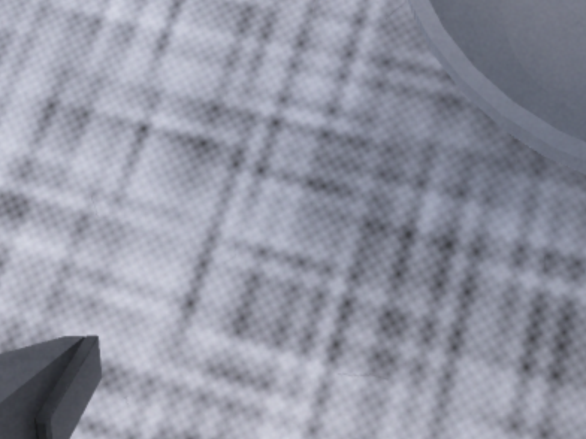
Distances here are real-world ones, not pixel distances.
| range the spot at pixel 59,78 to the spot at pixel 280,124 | 5.4cm |
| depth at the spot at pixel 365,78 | 17.3cm |
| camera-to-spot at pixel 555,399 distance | 15.2cm |
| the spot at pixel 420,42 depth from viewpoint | 17.3cm |
